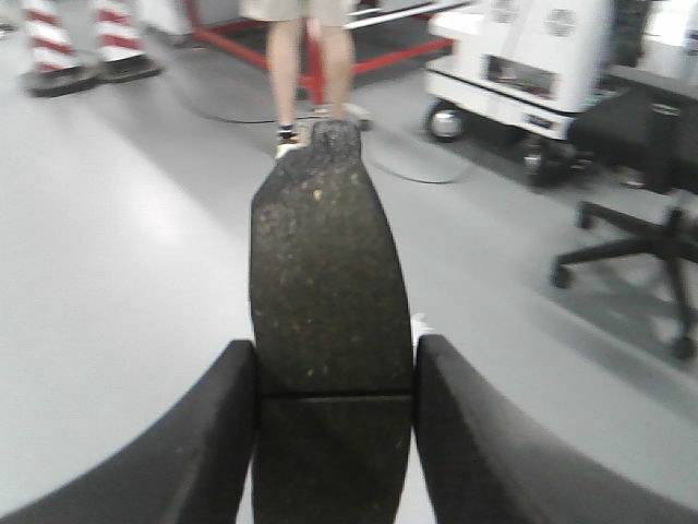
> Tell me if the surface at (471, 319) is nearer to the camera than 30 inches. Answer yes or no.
No.
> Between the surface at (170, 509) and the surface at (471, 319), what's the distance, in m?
Close to 1.58 meters.
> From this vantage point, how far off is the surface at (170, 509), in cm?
The depth is 6 centimeters.
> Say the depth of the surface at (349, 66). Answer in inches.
Maybe 87 inches.
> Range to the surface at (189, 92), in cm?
Approximately 292 centimeters.
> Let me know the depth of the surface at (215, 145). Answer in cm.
Depth: 241 centimeters.
